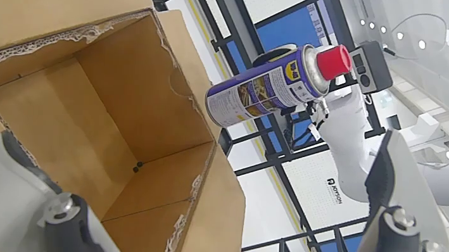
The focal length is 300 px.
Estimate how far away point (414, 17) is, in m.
5.450
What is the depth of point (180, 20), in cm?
53.1
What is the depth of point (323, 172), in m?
3.330
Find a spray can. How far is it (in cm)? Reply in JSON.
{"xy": [294, 79], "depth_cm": 34.5}
